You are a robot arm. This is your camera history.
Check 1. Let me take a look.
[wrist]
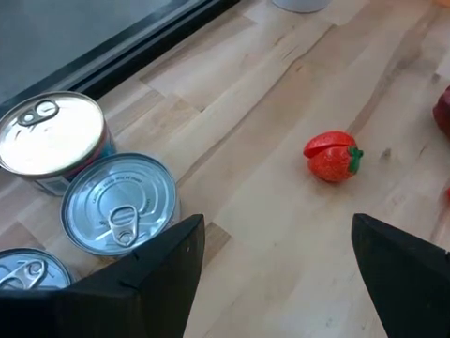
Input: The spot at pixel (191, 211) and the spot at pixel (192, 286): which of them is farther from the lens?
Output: spot at pixel (191, 211)
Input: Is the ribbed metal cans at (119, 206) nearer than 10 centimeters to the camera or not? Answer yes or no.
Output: No.
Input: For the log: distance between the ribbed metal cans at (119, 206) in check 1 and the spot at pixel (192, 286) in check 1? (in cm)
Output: 16.2
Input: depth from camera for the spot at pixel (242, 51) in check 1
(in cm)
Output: 37.4
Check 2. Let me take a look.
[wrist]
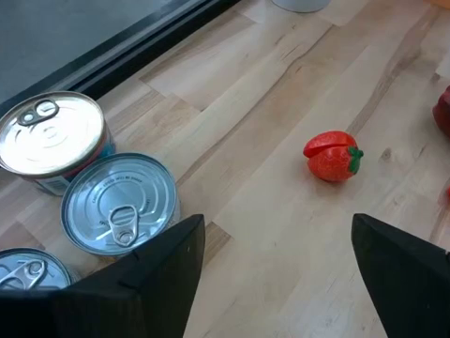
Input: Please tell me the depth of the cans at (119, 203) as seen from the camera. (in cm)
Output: 24.0
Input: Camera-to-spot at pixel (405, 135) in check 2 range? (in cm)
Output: 30.5
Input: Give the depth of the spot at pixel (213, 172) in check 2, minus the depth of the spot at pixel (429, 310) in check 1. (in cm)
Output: 22.5
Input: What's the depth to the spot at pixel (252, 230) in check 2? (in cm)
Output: 25.7
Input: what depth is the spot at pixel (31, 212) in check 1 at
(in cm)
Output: 27.2
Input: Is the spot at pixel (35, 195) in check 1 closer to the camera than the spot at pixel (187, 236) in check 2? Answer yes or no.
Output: No.
